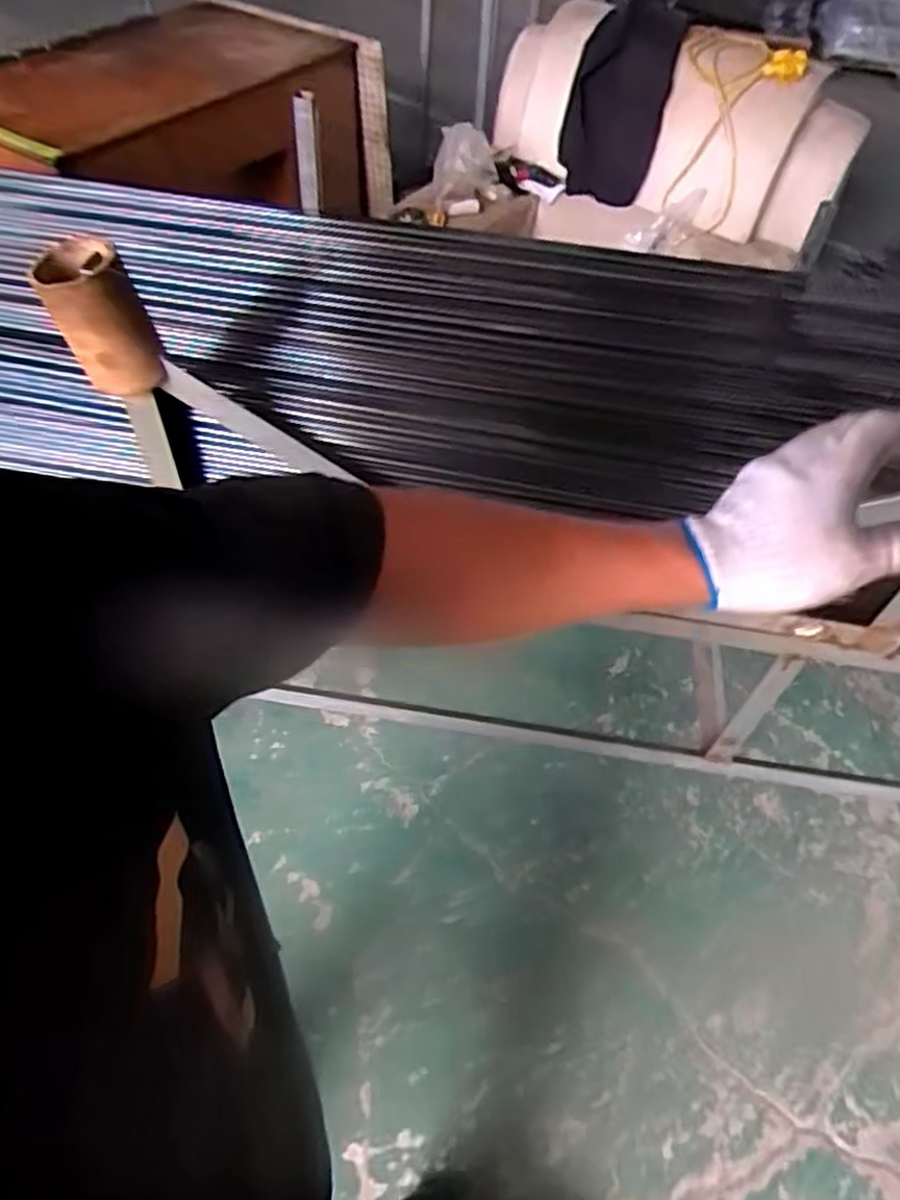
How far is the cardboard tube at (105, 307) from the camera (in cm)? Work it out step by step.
Edge pixels: (61, 240), (139, 397)
Physical size ≈ 18.6 cm
Apparent size = √((139 − 61)² + (397 − 240)²) = 175 px
Focal length ≈ 760 px
Depth = focal length × physical size ÷ apparent size = 760 × 18.6 ÷ 175 = 80.8 cm
